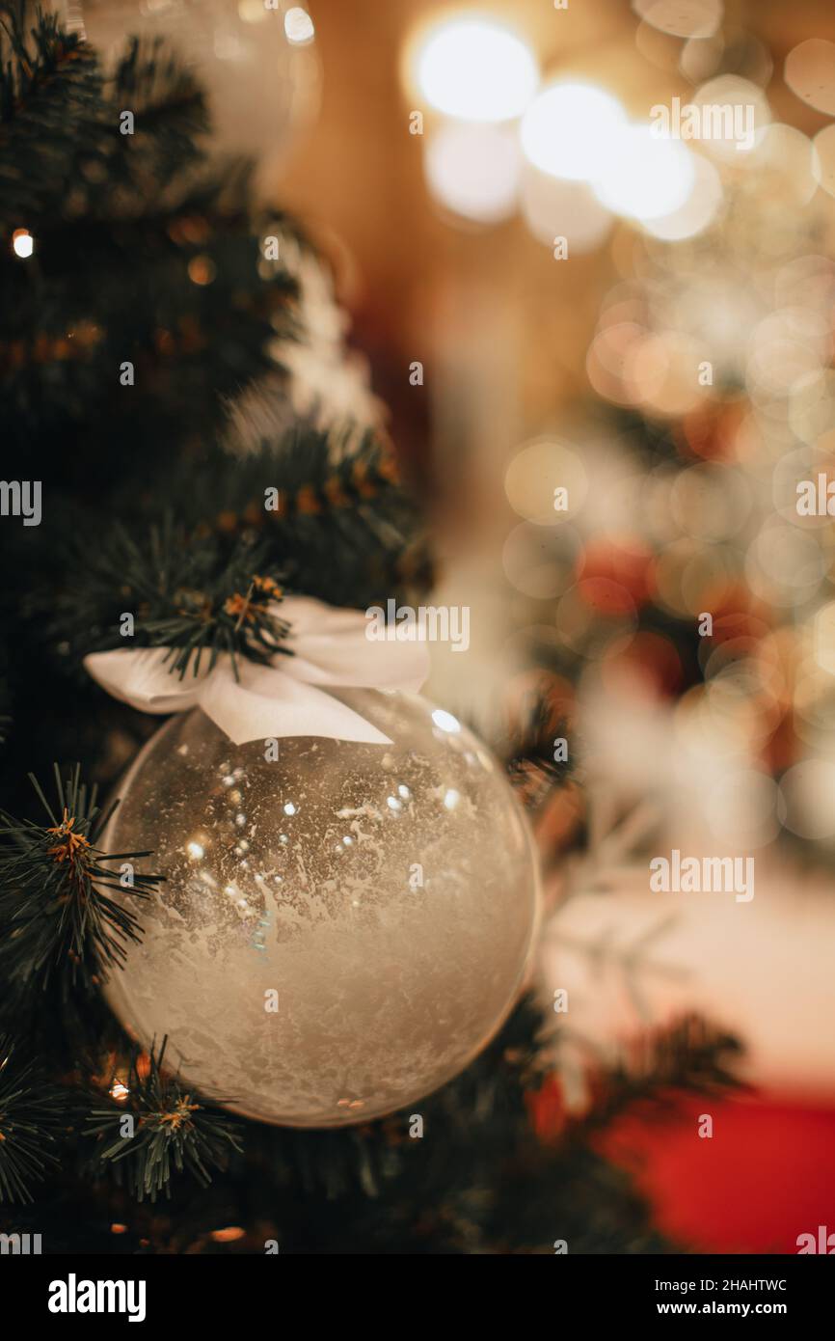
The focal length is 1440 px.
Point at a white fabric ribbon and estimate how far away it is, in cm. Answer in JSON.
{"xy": [278, 680], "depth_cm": 33.6}
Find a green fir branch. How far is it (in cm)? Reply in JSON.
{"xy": [158, 1131], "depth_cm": 31.0}
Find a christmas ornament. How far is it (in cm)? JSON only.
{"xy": [319, 874], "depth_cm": 31.5}
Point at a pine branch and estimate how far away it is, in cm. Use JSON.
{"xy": [175, 597], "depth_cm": 34.7}
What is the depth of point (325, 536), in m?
0.405
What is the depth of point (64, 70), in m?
0.335
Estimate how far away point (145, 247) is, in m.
0.423
